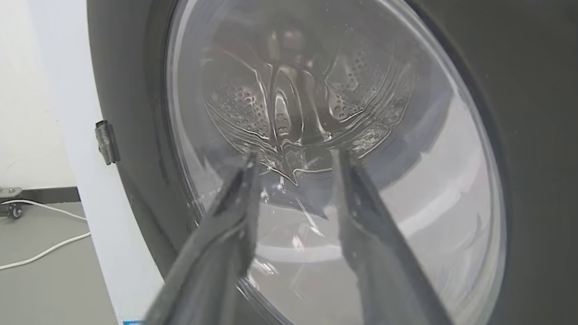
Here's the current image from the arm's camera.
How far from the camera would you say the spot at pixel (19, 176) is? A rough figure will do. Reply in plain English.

The range from the camera to the spot at pixel (19, 176) is 110 cm.

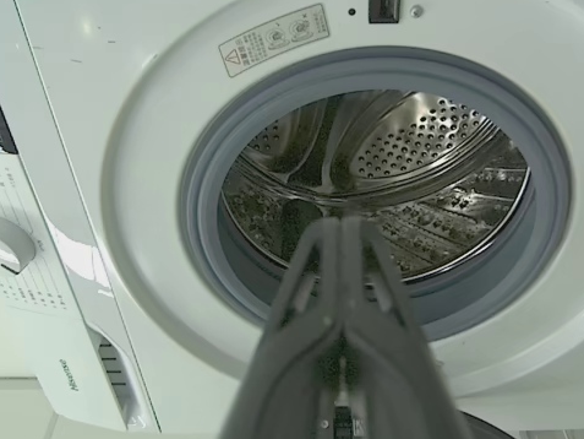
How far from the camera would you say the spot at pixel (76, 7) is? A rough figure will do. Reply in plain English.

The range from the camera to the spot at pixel (76, 7) is 41 cm.

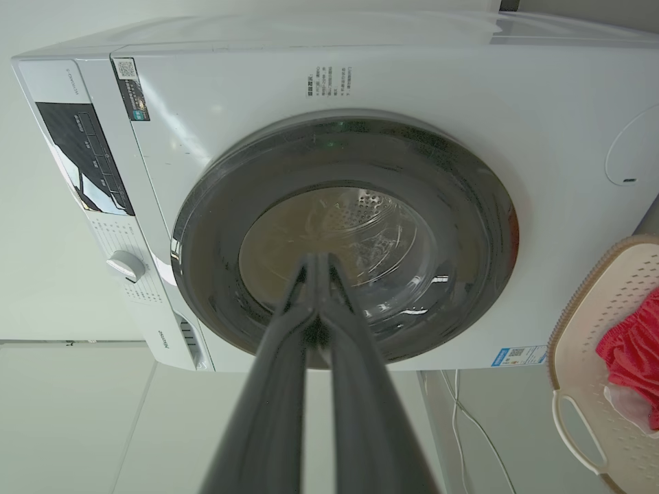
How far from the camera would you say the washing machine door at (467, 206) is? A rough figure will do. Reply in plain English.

The range from the camera to the washing machine door at (467, 206) is 43 cm.

